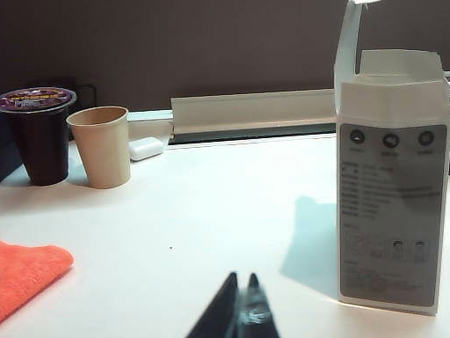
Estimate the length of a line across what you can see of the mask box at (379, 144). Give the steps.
Physical span ≈ 7.6 cm
Opposite edges: (337, 144), (449, 144)
Span in the image = 449 − 337 = 112 px
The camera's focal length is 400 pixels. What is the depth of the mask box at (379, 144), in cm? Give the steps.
Depth = focal length × physical span / span in the image = 400 × 7.6 / 112 = 27.1 cm
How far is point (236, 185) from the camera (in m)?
0.529
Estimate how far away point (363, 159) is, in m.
0.283
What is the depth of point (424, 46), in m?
0.789
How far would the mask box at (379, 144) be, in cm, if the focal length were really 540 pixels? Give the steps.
Depth = focal length × physical span / span in the image = 540 × 7.6 / 112 = 36.6 cm
